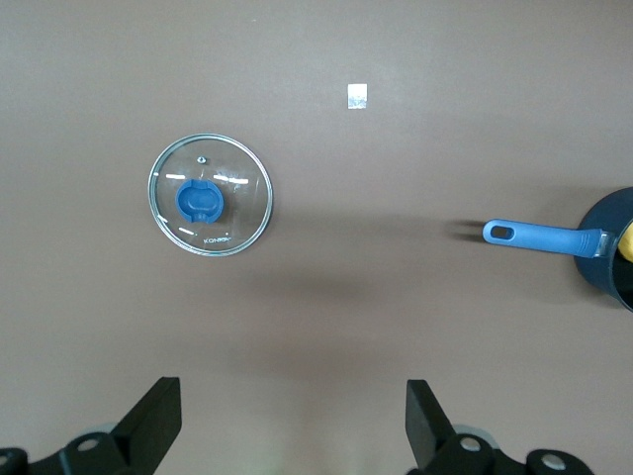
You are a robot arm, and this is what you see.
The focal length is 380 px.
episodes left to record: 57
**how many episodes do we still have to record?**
There are 57 episodes left to record.

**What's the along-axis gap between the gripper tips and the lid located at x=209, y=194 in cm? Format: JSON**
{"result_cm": 34}

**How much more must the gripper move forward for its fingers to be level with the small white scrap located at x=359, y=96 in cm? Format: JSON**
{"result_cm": 36}

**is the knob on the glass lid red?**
no, it's blue

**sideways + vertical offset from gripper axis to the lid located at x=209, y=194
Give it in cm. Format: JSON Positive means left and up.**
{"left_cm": 13, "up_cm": 9}

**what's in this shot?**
A glass lid, a small whitish square and a partly visible blue pan with something yellow in it sit on a greyish-beige surface, with two black gripper fingers at the bottom.

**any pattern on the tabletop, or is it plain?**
plain, no obvious pattern

